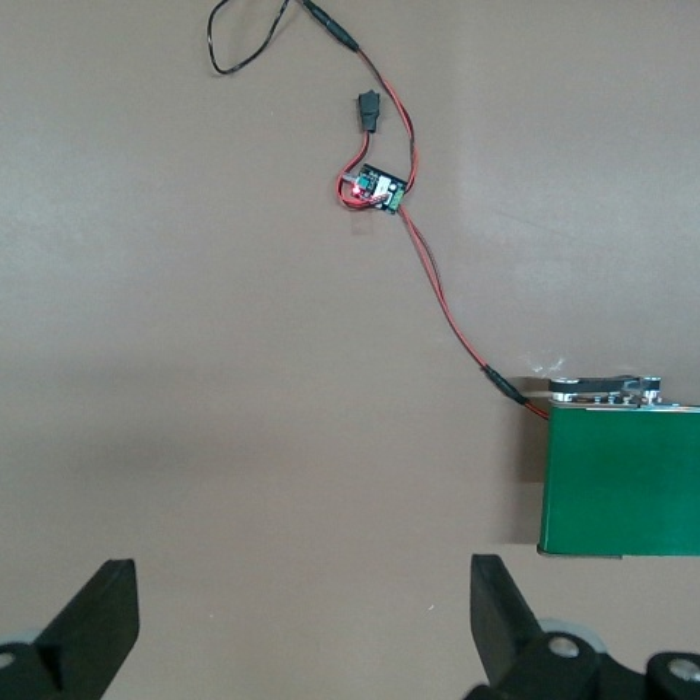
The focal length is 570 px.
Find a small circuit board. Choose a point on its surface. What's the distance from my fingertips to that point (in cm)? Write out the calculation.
Where the fingertips would meet: at (307, 569), depth ≈ 16.4 cm
Small circuit board: at (375, 185), depth ≈ 57.2 cm
Ahead = object depth - fingertip depth = 57.2 - 16.4 = 40.8 cm
Right of the fingertips ≈ 4.3 cm
Down from the fingertips ≈ -23.5 cm
Distance = √(ahead² + right² + down²) = √(40.8² + 4.3² + (-23.5)²) = 47.3 cm
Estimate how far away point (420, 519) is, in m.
0.629
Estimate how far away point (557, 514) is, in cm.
55.9
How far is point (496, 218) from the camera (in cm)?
58.6
